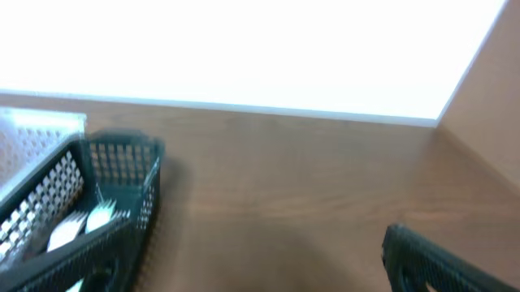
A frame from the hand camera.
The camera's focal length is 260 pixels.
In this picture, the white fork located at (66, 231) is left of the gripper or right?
Left.
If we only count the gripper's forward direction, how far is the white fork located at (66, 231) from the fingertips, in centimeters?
16.3 centimeters.
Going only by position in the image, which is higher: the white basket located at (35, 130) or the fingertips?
The white basket located at (35, 130).
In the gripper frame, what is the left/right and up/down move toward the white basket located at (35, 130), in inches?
Left: 12.7 inches; down: 2.6 inches.
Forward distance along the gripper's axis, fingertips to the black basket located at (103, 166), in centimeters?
25.2 centimeters.
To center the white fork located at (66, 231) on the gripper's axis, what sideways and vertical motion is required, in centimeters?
Left: 22.5 centimeters; down: 14.8 centimeters.
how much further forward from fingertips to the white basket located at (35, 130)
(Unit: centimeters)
27.8 centimeters.
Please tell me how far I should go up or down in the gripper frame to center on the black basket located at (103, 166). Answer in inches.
Down: 4.4 inches.
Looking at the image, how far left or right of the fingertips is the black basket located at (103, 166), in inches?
Left: 8.7 inches.
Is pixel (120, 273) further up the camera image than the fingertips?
No.
